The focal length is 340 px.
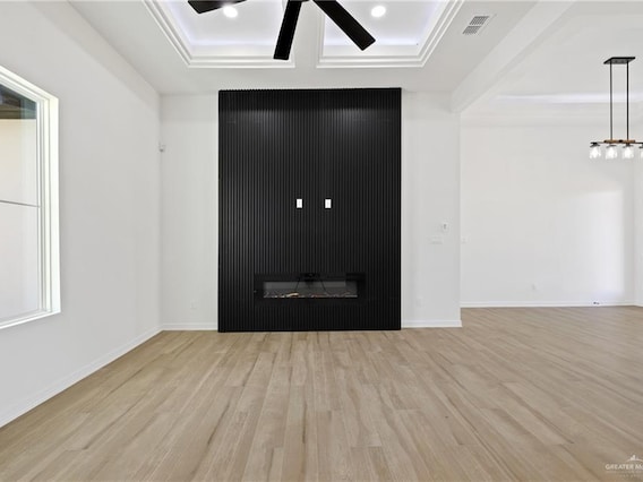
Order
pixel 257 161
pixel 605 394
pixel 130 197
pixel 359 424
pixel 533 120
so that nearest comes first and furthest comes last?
pixel 359 424 < pixel 605 394 < pixel 130 197 < pixel 257 161 < pixel 533 120

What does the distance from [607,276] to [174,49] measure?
25.8 feet

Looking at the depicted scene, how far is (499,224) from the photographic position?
6.31m

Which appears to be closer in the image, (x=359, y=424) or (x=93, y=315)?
(x=359, y=424)

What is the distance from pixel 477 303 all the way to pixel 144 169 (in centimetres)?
579

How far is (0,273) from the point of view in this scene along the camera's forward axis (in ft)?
7.74

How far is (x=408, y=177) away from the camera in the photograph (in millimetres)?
4722

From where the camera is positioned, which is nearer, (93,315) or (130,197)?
(93,315)

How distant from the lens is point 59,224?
266 centimetres

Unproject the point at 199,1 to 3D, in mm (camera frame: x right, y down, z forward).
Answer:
(-829, -1624, 2265)

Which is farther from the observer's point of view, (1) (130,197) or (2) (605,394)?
(1) (130,197)

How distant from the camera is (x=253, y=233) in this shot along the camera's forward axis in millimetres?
4516

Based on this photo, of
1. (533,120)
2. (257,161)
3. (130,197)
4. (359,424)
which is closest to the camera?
(359,424)

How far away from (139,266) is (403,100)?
4.07 meters

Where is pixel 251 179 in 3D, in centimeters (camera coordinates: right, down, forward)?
(-94, -83, 452)

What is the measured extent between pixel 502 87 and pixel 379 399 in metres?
3.90

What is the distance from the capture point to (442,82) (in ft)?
14.5

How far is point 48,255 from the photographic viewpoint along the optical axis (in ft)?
8.65

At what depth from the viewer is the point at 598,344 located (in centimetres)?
398

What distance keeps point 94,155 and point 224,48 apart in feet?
6.32

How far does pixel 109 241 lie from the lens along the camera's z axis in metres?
3.32

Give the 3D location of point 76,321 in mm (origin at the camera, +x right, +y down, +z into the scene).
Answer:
(-2113, 698, 2828)

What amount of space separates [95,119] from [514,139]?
6546 millimetres
